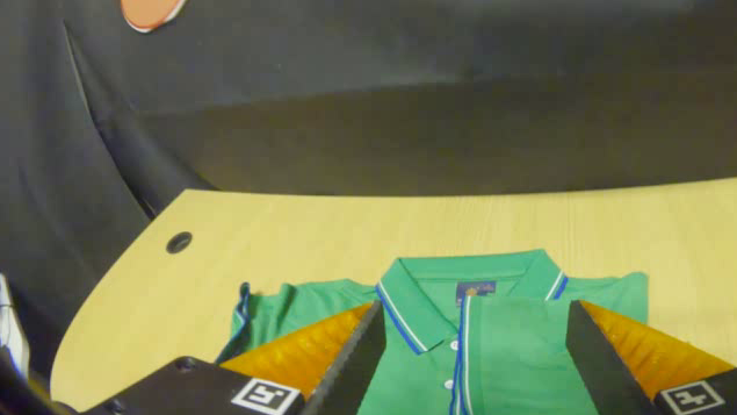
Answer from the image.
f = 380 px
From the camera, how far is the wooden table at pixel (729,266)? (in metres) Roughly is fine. The wooden table at pixel (729,266) sits about 0.21 m away.
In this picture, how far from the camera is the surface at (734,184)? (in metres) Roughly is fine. About 0.27 m.
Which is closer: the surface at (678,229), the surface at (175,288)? the surface at (678,229)
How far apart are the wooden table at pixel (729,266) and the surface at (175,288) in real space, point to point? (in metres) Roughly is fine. ~0.60 m
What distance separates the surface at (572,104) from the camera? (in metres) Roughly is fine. Approximately 0.28 m.
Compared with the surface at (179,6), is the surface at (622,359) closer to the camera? Yep.
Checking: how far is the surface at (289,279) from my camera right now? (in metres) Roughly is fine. Depth: 0.39 m.
